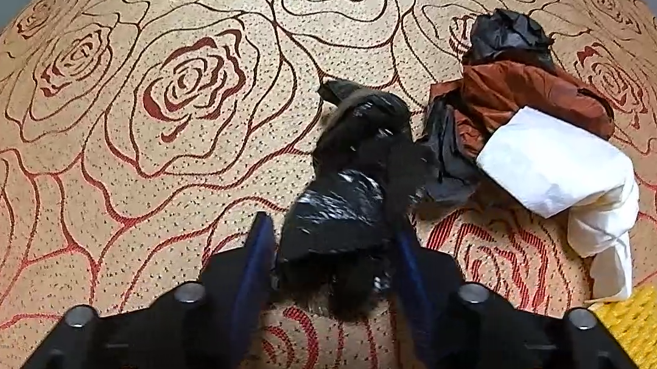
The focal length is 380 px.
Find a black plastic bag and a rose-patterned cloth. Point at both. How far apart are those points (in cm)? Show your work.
Black plastic bag: at (340, 228), depth ≈ 10.6 cm
Rose-patterned cloth: at (113, 143), depth ≈ 16.0 cm
Offset in the image plane ≈ 10.9 cm
Depth offset = 16.0 - 10.6 = 5.4 cm
Straight-line distance = √(offset in the image plane² + depth offset²) = √(10.9² + 5.4²) = 12.2 cm
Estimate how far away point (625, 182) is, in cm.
10.0
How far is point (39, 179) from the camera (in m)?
0.145
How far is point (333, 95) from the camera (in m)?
0.170
